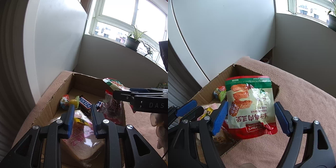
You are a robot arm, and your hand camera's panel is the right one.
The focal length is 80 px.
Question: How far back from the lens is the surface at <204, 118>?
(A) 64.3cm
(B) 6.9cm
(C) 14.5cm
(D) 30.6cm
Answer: (B)

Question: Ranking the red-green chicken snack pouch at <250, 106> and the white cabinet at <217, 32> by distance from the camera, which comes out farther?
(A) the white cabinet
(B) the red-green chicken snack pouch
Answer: (A)

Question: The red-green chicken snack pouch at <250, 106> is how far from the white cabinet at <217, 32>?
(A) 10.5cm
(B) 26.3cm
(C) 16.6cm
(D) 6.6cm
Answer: (B)

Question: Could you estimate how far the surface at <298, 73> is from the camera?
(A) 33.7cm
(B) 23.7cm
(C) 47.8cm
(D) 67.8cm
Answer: (D)

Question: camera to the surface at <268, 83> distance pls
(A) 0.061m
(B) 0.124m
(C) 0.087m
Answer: (B)

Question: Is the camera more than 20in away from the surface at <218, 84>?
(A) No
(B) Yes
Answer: (A)

